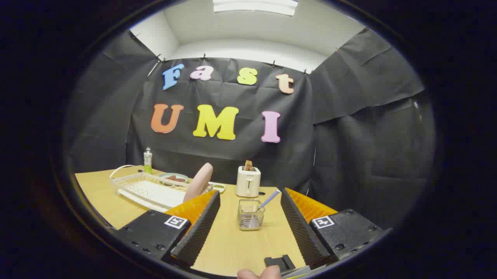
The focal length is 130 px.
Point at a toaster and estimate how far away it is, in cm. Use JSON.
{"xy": [248, 181], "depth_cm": 61.6}
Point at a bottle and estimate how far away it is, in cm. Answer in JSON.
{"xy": [147, 161], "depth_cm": 58.2}
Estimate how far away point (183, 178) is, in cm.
72.7
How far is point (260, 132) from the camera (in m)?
1.029
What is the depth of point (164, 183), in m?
0.565
